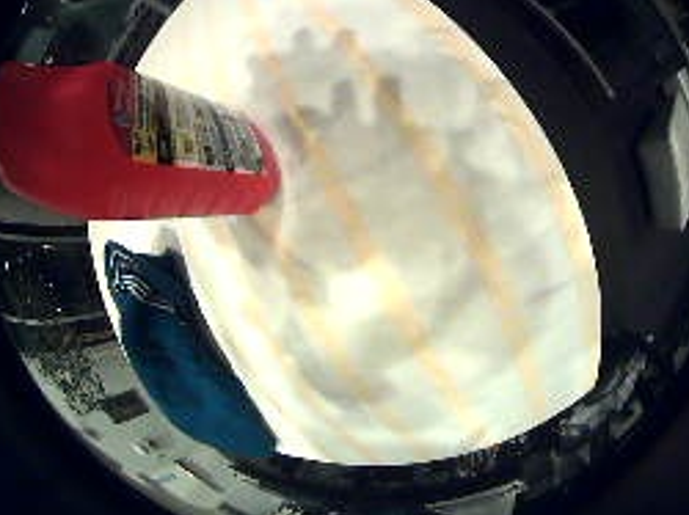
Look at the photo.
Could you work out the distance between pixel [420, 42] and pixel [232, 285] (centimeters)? 26.5
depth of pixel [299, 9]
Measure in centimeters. 10.1
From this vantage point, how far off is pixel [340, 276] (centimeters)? 15.3
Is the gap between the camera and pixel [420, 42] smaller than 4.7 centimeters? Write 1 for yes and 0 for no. 0
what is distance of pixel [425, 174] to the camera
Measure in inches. 4.6
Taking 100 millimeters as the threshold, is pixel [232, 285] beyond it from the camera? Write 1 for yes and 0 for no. 1
